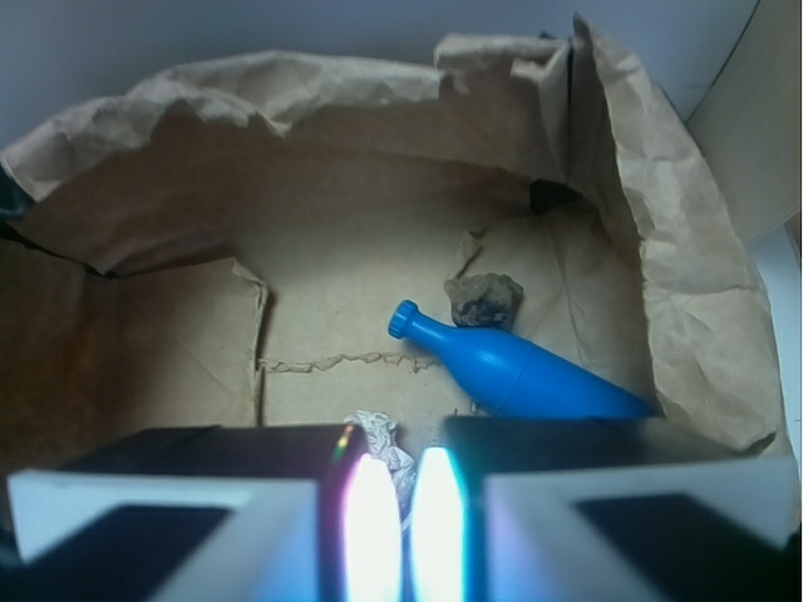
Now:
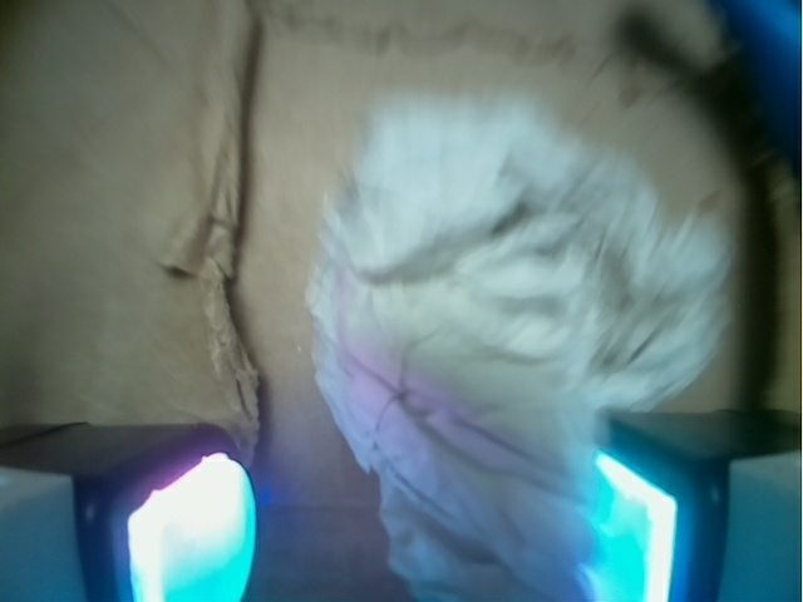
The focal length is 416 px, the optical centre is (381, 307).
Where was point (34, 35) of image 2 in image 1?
[184, 389]
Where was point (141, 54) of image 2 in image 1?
[228, 395]
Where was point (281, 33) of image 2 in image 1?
[277, 378]
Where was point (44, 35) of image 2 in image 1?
[189, 389]
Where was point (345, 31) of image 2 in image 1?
[301, 373]
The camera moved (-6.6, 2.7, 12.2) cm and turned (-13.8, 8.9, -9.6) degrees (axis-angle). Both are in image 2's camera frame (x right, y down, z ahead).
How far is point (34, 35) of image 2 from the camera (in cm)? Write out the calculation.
In image 1: (184, 389)
Lens distortion: too large to triangulate
Depth by eye ≈ 7.1 cm
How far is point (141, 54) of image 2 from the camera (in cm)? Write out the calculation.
In image 1: (228, 395)
Lens distortion: too large to triangulate
Depth by eye ≈ 7.2 cm
